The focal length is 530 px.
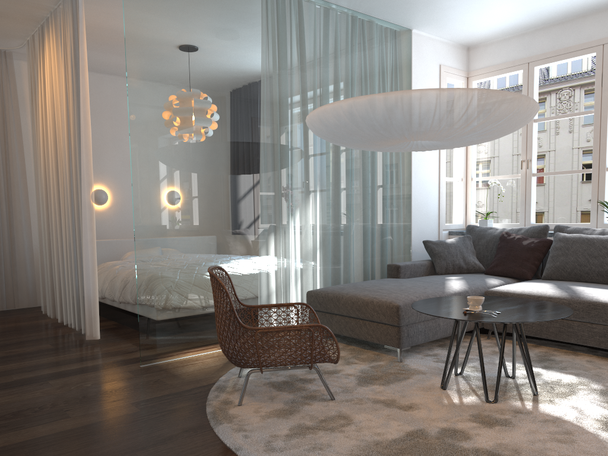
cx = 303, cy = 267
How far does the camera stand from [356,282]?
14.3 feet

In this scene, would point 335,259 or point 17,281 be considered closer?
point 335,259

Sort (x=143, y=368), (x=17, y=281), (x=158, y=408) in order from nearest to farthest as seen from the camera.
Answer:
(x=158, y=408) → (x=143, y=368) → (x=17, y=281)

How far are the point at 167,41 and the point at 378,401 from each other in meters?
2.70

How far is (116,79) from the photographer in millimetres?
6572

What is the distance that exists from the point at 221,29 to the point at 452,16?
7.47 feet

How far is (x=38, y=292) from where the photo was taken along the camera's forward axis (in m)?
6.16

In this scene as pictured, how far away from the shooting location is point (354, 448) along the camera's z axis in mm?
2232

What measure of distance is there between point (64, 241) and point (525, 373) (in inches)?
151

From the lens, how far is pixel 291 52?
13.8ft

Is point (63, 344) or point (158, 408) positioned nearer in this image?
point (158, 408)

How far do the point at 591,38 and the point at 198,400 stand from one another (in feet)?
15.2

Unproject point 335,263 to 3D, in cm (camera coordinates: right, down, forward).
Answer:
(28, -3, 466)

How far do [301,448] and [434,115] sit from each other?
1847 mm

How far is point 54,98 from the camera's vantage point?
4527 mm

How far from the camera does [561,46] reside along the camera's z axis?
16.3 feet

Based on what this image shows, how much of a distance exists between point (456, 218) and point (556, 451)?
39847 millimetres

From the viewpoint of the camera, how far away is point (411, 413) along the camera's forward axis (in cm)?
260

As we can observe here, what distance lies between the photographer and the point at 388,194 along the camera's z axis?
198 inches

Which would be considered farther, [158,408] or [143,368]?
[143,368]

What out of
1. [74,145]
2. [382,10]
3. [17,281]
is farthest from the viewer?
[17,281]

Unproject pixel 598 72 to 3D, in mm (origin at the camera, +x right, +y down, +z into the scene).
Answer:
(2649, -1753, 4727)

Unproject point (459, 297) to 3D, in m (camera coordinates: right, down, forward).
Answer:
(0.97, 0.19, 3.30)
